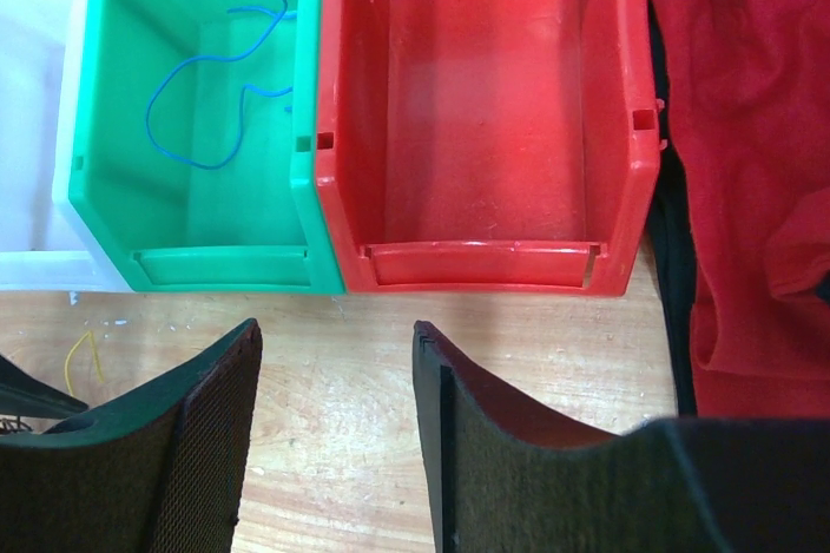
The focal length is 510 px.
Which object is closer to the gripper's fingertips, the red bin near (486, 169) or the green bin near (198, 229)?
The red bin
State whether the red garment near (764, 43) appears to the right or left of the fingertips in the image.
Right
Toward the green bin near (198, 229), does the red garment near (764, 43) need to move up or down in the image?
Down
